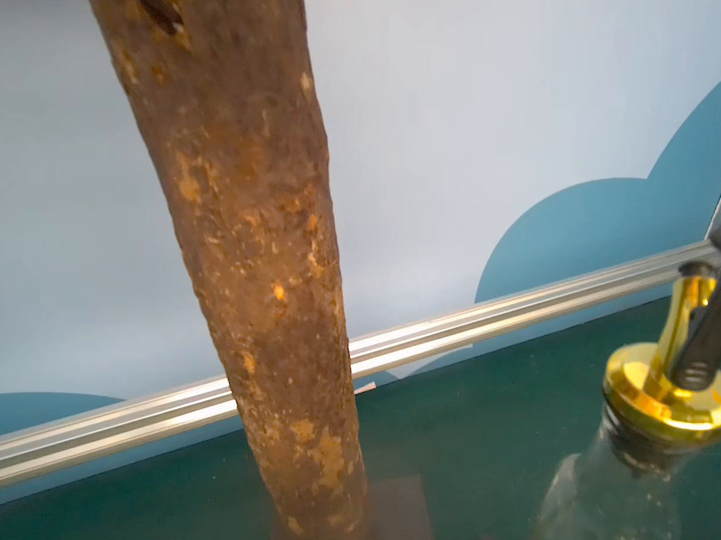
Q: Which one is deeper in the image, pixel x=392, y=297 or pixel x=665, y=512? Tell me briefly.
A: Of pixel x=665, y=512 and pixel x=392, y=297, the more distant from the viewpoint is pixel x=392, y=297.
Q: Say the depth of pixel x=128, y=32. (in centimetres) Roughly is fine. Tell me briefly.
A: Pixel x=128, y=32 sits 11 cm from the camera.
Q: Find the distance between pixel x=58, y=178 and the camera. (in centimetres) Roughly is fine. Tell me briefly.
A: The camera sees pixel x=58, y=178 at a depth of 33 cm.
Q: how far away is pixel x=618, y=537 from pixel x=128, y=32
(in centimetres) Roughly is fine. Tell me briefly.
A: Pixel x=128, y=32 and pixel x=618, y=537 sit about 20 cm from each other.
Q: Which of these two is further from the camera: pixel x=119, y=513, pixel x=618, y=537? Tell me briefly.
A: When pixel x=119, y=513 and pixel x=618, y=537 are compared by camera distance, the farther is pixel x=119, y=513.
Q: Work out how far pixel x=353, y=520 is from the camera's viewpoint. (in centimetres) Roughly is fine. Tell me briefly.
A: Pixel x=353, y=520 sits 23 cm from the camera.
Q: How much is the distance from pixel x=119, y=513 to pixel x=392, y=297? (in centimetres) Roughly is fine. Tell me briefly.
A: Straight-line distance, pixel x=119, y=513 to pixel x=392, y=297: 33 cm.
